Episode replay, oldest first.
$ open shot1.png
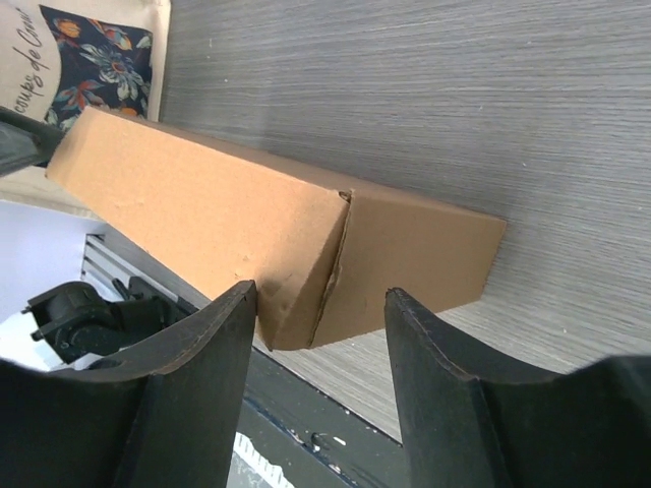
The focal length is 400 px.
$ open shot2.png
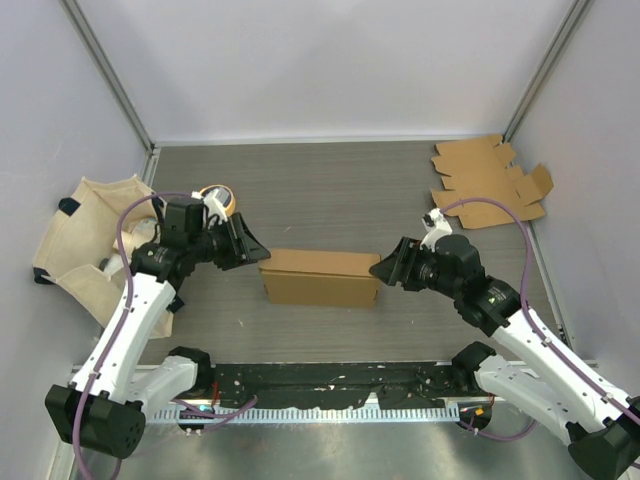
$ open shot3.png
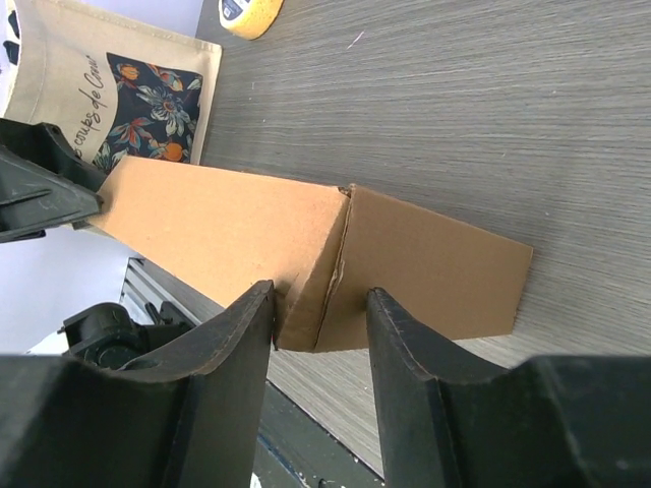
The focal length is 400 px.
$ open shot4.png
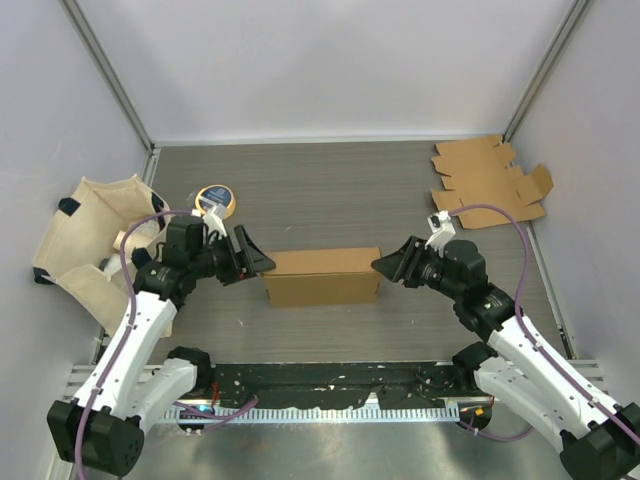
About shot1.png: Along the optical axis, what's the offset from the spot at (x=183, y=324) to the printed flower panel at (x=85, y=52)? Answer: 39cm.
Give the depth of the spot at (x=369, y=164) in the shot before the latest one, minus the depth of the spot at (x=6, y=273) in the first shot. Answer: -30cm.
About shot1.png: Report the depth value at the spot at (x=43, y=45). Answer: 44cm.
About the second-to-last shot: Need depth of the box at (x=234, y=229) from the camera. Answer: 17cm.
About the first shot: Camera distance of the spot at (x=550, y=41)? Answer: 26cm.
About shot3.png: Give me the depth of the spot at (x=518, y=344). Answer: 26cm.
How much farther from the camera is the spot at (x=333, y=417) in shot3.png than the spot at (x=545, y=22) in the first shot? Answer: 11cm.
